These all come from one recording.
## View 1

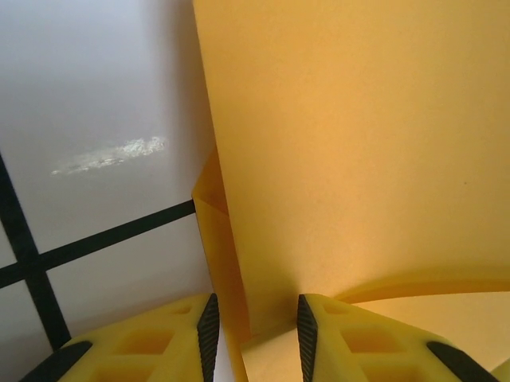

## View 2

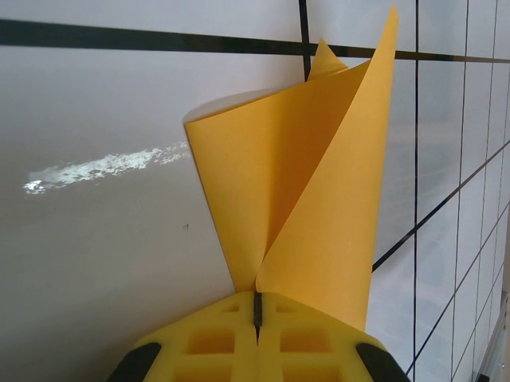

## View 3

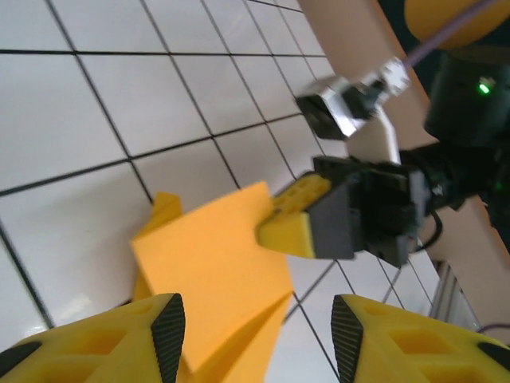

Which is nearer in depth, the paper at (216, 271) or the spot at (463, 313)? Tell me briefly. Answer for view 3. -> Closer: the paper at (216, 271)
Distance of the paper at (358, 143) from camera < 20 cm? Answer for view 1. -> yep
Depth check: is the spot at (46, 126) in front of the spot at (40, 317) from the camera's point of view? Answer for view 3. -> nope
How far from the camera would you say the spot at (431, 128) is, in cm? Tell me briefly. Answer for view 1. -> Its depth is about 11.2 cm.
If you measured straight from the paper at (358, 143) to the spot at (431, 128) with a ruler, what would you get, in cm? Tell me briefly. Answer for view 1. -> About 3.2 cm apart.
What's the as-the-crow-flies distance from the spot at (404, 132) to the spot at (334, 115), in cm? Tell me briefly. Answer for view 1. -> Straight line: 3.2 cm.
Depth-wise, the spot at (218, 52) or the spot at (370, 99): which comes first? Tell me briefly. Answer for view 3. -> The spot at (370, 99) is nearer the lens.
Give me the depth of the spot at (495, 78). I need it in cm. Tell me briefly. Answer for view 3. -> The camera is 20.4 cm from the spot at (495, 78).
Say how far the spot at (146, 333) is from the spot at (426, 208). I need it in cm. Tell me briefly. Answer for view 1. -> They're about 10.7 cm apart.
